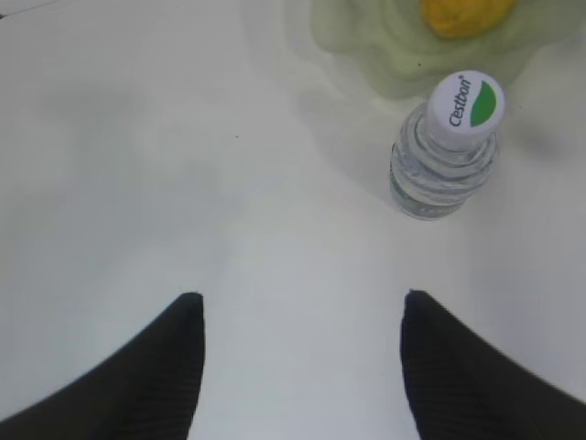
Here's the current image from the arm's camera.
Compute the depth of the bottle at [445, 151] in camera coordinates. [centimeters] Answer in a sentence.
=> The estimated depth of the bottle at [445, 151] from the camera is 22.1cm.
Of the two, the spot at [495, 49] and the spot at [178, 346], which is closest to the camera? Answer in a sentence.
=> Between the spot at [178, 346] and the spot at [495, 49], the nearer to the camera turns out to be the spot at [178, 346].
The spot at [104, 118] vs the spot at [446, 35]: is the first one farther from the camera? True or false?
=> True.
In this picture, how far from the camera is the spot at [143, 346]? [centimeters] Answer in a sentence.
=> From the viewpoint of this photo, the spot at [143, 346] is 8.9cm away.
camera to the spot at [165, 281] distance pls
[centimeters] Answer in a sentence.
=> The z-distance from the camera to the spot at [165, 281] is 40.3cm.
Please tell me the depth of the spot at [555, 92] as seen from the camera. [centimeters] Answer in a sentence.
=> Looking through the camera, the spot at [555, 92] is about 36.5cm away.
